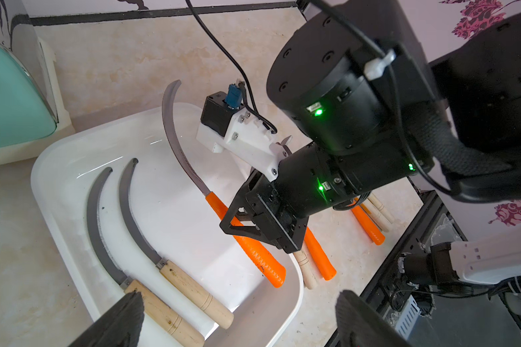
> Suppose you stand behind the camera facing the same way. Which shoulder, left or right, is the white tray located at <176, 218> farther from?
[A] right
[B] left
[A]
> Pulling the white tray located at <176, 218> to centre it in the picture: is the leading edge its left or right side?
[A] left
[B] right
[B]
